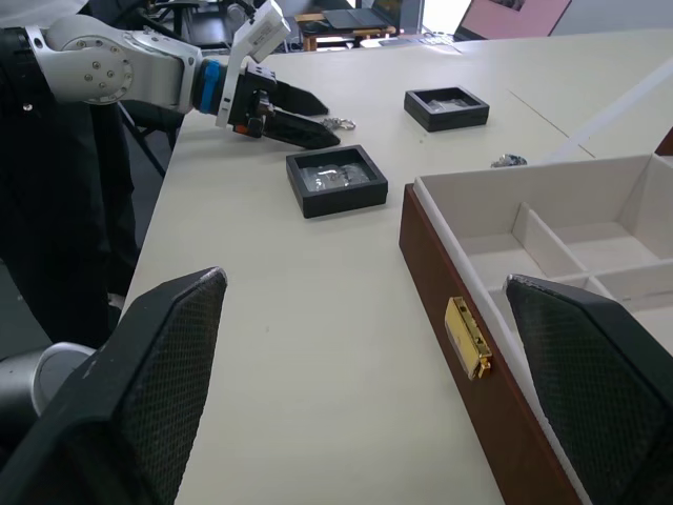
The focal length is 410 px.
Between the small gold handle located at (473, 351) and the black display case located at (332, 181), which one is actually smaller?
the small gold handle
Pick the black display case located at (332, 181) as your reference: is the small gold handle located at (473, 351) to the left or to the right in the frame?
right
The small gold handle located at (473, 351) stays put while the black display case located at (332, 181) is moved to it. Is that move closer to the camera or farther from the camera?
closer
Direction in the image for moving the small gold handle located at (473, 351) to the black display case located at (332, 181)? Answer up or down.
up
